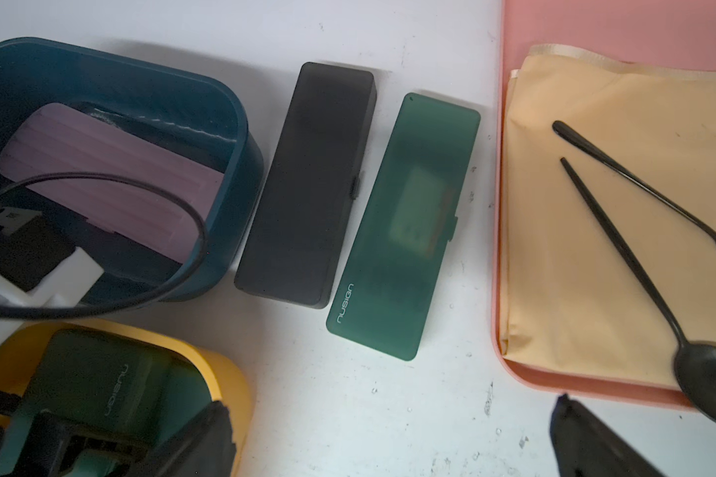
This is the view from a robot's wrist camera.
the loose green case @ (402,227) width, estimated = 7 centimeters.
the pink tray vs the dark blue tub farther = The pink tray.
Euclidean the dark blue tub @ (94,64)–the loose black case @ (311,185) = 20 centimeters.
